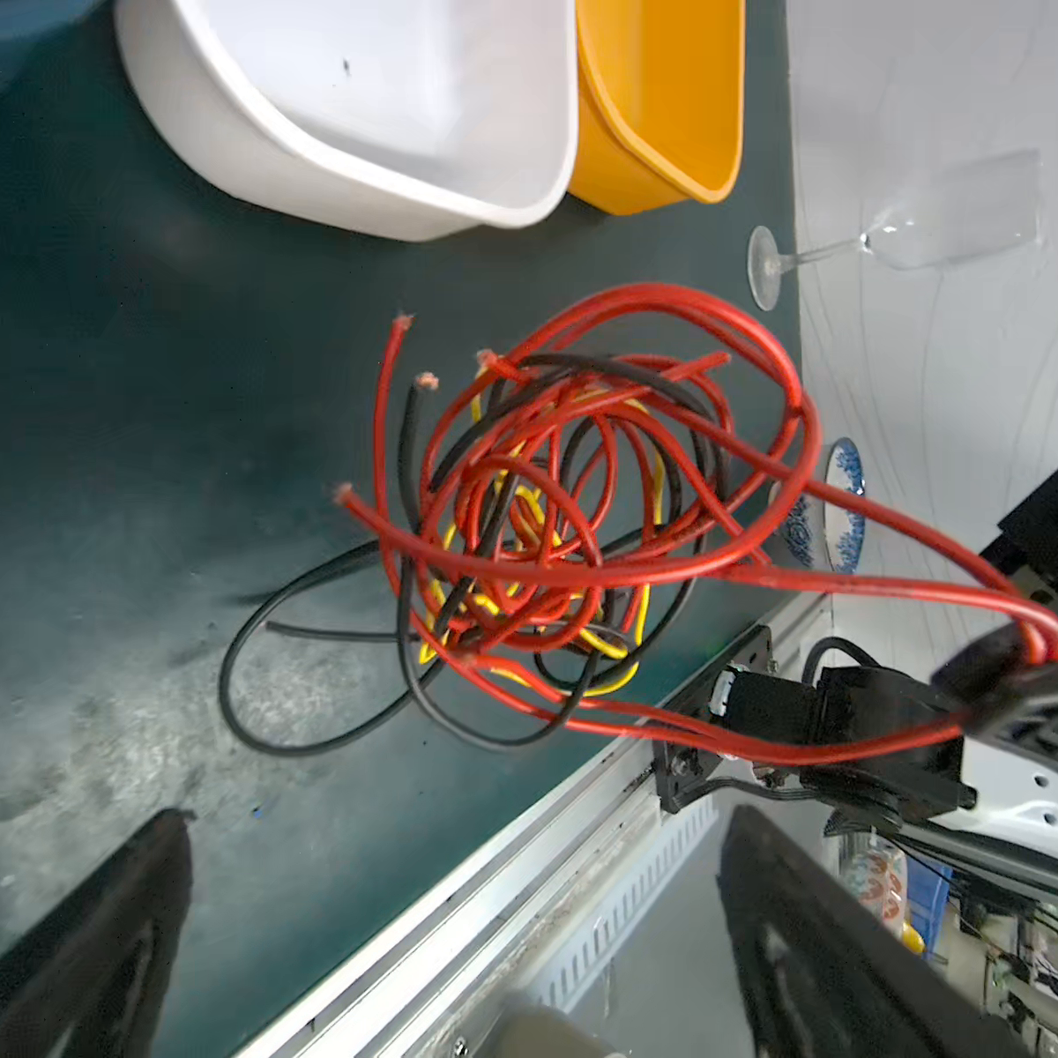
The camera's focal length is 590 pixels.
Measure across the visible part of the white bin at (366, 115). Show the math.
Physical span ~ 15.5 cm
Opposite edges: (152, 120), (577, 120)
Span in pixels = 577 - 152 = 425 px
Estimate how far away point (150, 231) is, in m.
0.192
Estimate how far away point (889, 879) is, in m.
0.690
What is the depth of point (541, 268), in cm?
32.6
